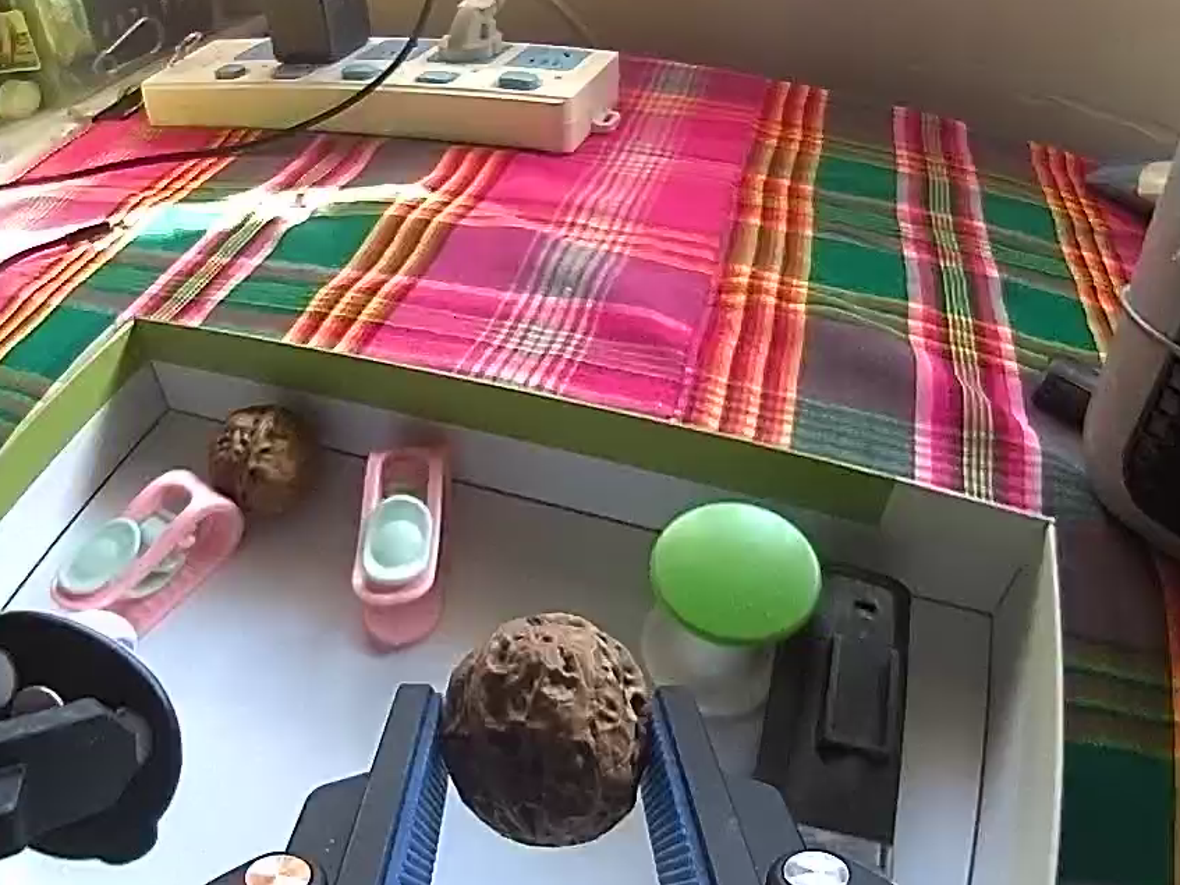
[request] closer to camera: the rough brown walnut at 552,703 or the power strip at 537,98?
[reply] rough brown walnut
